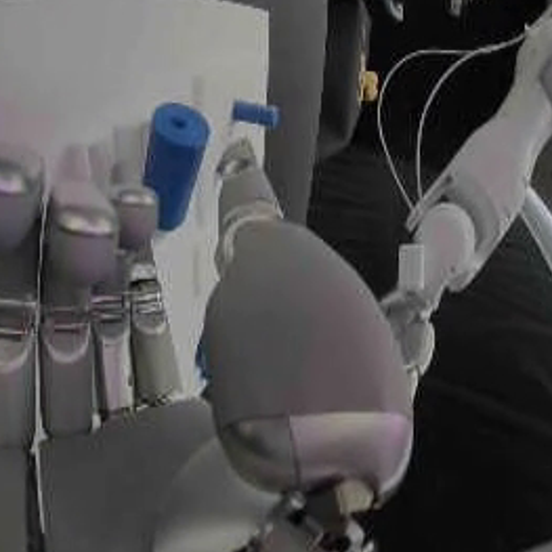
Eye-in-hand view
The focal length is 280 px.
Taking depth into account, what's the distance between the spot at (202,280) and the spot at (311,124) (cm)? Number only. 44.9
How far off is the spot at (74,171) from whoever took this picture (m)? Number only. 0.114
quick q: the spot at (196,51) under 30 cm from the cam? yes
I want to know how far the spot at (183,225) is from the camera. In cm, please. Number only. 22.6
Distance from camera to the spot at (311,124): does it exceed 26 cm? yes
